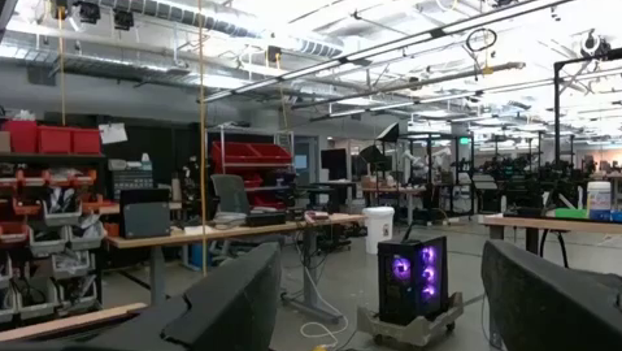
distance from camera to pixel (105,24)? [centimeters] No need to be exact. Looks like 413 cm.
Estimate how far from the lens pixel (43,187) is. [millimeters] Roughly 1940 mm from the viewpoint.
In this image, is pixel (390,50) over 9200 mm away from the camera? no
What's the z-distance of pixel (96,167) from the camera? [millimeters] 2149 mm, roughly.
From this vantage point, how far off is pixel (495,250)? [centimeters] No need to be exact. I'd estimate 9 cm.
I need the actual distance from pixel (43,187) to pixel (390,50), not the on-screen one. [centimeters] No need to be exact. Around 373 cm.
